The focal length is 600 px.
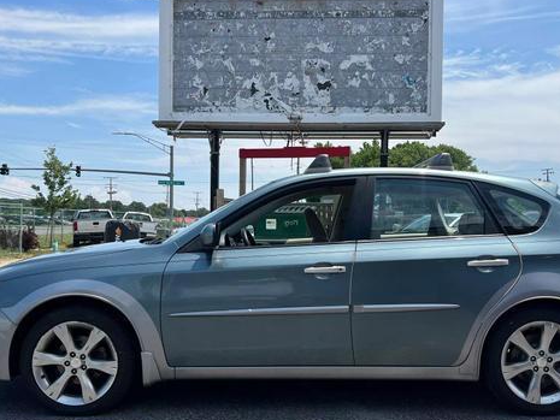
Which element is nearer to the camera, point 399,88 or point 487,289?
point 487,289

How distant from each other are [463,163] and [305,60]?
50670mm

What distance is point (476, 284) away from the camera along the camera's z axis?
13.2 ft

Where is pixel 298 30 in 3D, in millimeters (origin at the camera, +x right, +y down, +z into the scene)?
(558, -5411, 18326)

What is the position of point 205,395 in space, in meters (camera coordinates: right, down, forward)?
(-0.57, 1.42, 4.55)

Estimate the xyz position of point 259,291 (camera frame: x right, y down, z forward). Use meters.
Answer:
(-0.14, 0.55, 4.04)

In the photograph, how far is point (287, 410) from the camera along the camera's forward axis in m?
4.18

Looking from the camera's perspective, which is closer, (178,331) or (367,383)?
(178,331)

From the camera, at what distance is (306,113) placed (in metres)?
18.7

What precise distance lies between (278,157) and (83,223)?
14.7 m

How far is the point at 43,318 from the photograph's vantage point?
4.12 meters

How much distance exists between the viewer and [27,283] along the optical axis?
4171 millimetres

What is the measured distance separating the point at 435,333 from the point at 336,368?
28.1 inches

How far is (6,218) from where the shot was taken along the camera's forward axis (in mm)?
22799

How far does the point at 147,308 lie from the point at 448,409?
2.24 metres

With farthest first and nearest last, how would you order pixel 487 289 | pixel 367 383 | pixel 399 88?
1. pixel 399 88
2. pixel 367 383
3. pixel 487 289

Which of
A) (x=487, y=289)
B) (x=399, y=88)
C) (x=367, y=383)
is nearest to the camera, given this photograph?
(x=487, y=289)

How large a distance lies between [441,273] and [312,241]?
0.93 m

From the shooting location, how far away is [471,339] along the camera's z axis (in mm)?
4003

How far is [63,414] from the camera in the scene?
408cm

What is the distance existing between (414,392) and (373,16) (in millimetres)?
15393

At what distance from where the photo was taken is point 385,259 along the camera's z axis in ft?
13.3

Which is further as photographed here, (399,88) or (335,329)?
(399,88)
